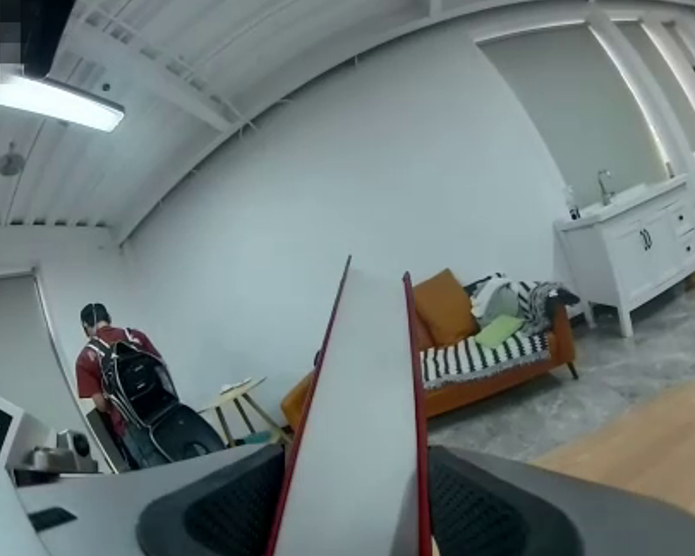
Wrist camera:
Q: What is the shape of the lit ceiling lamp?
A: The lit ceiling lamp has a long, narrow, rectangular shape.
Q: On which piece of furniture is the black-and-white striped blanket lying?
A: On the sofa
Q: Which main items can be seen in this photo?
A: The photo shows a sofa with cushions and a striped blanket, a small side table, a white cabinet with a faucet, a person, a ceiling light, and a white object with red edges held by the gripper.
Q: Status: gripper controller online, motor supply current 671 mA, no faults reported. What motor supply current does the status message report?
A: The reported motor supply current is 671 mA.
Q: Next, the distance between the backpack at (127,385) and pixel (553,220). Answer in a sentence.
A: The distance is about 289 centimeters.
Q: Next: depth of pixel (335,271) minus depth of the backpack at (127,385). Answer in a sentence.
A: It's 106 centimeters deeper.
